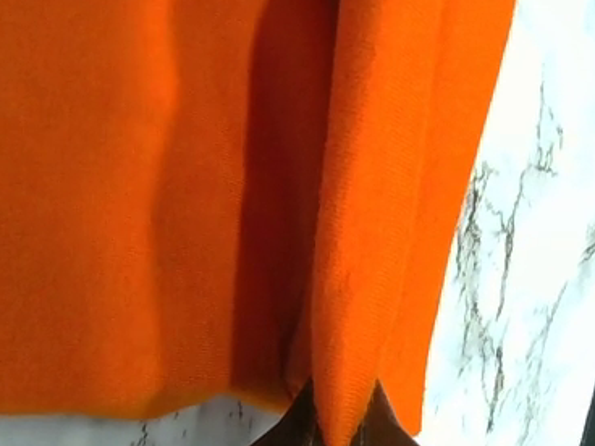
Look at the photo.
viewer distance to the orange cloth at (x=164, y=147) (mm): 121
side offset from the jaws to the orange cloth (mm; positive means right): -34
